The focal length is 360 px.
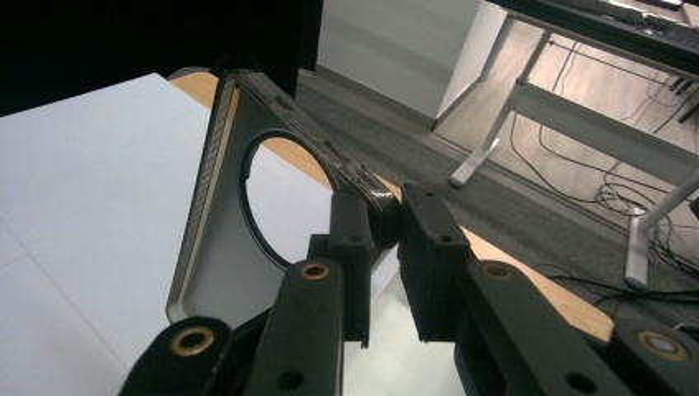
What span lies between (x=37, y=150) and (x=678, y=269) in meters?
2.066

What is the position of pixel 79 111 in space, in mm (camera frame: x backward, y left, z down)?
(-526, 398, -127)

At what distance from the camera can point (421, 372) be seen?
0.344 metres

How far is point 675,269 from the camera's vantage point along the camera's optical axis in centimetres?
146.7

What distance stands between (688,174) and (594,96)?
138.0 cm

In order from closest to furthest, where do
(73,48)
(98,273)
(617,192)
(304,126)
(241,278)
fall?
(304,126) → (241,278) → (98,273) → (73,48) → (617,192)

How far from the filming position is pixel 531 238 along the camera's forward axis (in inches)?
57.16

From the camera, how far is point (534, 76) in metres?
2.499

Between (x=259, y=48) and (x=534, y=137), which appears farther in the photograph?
(x=534, y=137)

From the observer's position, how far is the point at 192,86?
66.0 centimetres

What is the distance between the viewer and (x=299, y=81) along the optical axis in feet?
6.615

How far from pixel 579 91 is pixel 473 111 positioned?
1039 mm

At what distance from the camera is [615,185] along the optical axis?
1830mm

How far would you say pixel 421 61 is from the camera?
67.30 inches

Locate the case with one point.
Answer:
(248, 198)

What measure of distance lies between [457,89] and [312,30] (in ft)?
2.758

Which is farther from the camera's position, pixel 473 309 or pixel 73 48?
pixel 73 48

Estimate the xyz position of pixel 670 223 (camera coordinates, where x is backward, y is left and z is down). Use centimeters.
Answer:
(-166.6, -150.6, 12.3)
